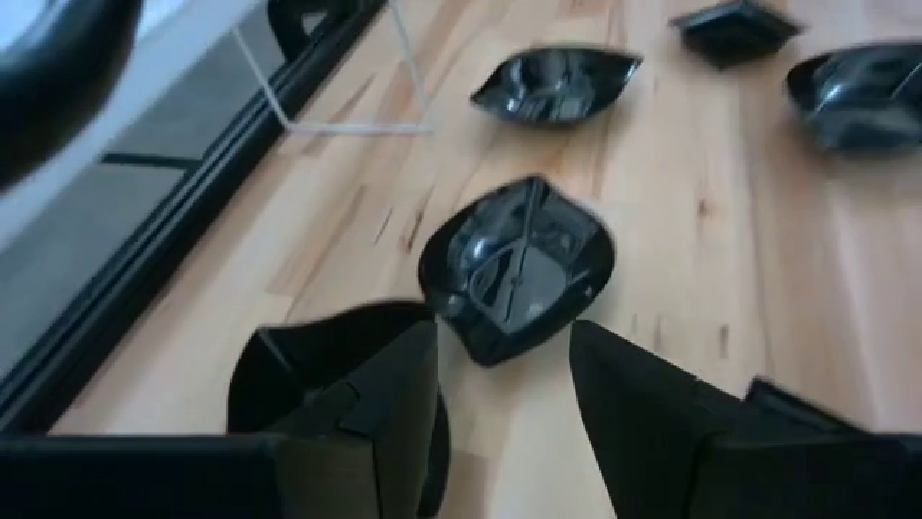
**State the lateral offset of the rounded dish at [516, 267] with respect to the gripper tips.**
About 0.5 in right, I think.

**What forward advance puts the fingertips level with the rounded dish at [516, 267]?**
I'd say 4.1 in.

